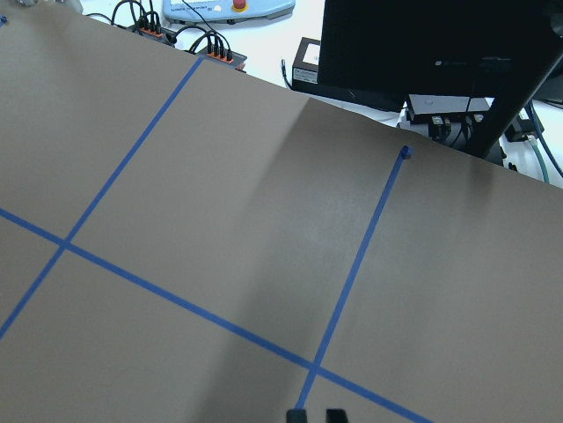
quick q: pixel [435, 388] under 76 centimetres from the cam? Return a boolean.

True

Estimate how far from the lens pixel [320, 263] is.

About 58.7 centimetres

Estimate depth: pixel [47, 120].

About 69.2 centimetres

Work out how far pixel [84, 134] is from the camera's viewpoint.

About 68.0 centimetres

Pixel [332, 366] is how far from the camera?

About 53.1 centimetres

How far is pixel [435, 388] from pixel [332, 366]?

About 13.4 centimetres

